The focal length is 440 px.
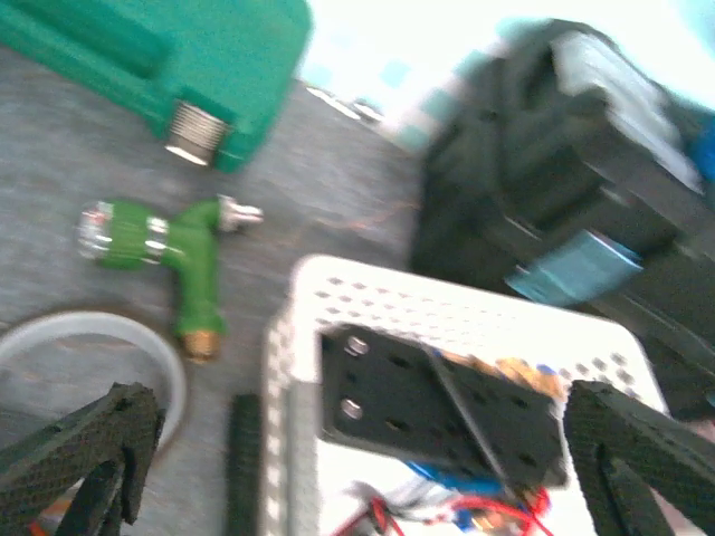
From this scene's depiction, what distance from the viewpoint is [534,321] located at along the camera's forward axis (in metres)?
0.323

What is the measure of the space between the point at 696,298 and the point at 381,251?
25.1cm

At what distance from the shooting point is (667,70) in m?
0.400

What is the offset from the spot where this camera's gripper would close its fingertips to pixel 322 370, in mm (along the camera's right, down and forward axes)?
(-27, 27, 177)

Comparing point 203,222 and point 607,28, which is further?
point 607,28

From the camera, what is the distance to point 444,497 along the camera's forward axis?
0.288 metres

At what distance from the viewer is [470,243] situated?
32.6 centimetres

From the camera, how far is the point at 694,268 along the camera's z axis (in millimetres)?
313

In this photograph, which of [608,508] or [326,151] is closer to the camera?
[608,508]

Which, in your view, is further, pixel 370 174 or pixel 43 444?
pixel 370 174

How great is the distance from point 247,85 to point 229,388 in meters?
0.207

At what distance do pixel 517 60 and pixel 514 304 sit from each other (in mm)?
207

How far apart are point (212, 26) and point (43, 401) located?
0.272 meters

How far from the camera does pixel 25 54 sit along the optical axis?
0.271 m

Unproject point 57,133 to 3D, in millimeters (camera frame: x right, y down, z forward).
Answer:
(-194, -88, 272)

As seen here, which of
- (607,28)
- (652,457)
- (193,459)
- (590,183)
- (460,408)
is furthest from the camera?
(607,28)

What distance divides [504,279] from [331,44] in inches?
11.15

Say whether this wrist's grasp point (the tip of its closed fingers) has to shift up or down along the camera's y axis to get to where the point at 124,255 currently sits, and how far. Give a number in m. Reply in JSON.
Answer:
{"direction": "up", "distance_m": 0.043}

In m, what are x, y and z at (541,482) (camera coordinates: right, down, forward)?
(0.124, 0.147, 0.302)

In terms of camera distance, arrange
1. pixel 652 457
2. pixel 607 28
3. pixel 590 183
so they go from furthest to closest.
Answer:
pixel 607 28 → pixel 590 183 → pixel 652 457

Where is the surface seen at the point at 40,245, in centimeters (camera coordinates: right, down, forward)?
(-17.9, -1.5, 23.8)

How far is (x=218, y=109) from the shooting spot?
0.286m

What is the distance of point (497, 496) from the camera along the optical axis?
293 mm

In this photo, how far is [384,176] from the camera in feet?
1.390

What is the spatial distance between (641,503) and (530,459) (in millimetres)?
254

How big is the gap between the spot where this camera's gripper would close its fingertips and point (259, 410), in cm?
17.4

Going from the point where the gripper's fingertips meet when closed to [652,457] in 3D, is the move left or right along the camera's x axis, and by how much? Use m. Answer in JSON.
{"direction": "right", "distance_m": 0.044}
